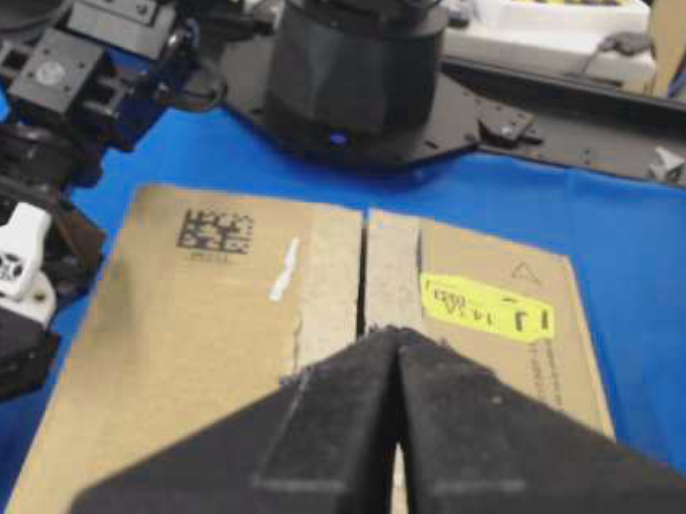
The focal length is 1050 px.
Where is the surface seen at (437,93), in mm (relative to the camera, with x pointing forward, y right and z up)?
(859, 76, 132)

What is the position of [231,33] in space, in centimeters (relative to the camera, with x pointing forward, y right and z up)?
(91.7, -9.5, 19.0)

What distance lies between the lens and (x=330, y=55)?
0.745m

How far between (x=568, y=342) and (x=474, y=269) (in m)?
0.055

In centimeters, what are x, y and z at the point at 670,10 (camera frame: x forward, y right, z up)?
(285.3, 88.7, 66.8)

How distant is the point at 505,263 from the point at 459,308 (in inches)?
2.03

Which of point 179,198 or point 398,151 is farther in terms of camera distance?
point 398,151

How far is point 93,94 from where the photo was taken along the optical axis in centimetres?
43.5

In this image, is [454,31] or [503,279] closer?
[503,279]

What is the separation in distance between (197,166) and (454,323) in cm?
32.9

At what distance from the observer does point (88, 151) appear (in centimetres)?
44.5

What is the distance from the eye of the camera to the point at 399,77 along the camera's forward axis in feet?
2.488

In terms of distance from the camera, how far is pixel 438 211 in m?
0.727

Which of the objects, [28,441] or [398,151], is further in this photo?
[398,151]

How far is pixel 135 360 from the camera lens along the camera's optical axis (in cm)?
38.4

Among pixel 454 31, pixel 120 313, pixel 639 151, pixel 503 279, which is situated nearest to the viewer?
pixel 120 313

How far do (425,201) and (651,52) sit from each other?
63.9 cm

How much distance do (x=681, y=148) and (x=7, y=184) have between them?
2.211 feet

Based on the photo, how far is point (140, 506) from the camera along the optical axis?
75mm

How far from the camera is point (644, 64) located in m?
1.219

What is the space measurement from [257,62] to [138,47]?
0.415 meters

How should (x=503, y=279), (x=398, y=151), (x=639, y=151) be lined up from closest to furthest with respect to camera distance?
(x=503, y=279) → (x=398, y=151) → (x=639, y=151)

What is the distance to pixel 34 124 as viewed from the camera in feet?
1.402
